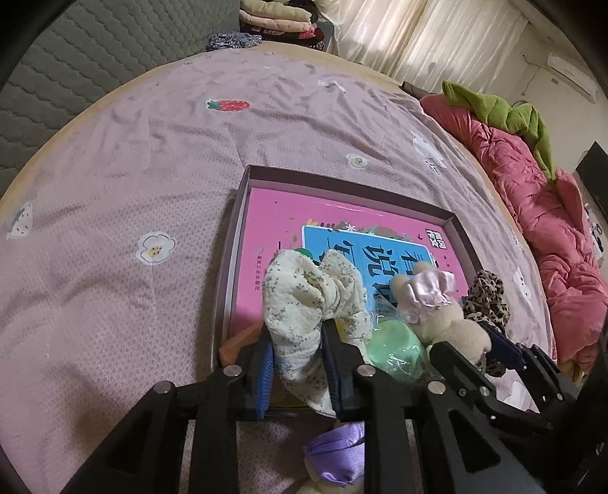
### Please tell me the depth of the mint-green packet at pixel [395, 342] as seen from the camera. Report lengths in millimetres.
146 millimetres.

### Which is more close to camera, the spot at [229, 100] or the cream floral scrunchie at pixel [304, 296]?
The cream floral scrunchie at pixel [304, 296].

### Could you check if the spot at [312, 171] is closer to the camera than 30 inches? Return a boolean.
True

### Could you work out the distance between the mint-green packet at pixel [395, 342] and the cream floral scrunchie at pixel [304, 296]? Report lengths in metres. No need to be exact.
0.09 metres.

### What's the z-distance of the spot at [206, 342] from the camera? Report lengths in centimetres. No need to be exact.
16 centimetres.

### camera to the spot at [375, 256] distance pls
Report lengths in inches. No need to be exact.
9 inches.

